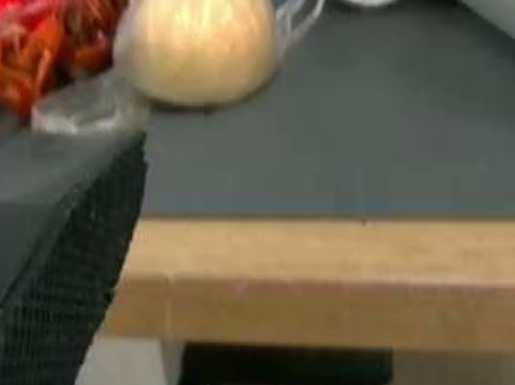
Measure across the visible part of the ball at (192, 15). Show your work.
True size ≈ 8.1 cm
Endpoints: (123, 15), (275, 15)
Size in pixels = 275 - 123 = 152 px
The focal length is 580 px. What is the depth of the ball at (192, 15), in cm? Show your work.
Distance = focal length * true size / size in pixels = 580 * 8.1 / 152 = 30.9 cm
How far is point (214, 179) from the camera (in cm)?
25.2
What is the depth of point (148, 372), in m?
1.113
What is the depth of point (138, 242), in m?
0.220
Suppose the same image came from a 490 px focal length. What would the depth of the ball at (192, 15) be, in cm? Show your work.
Distance = focal length * true size / size in pixels = 490 * 8.1 / 152 = 26.1 cm
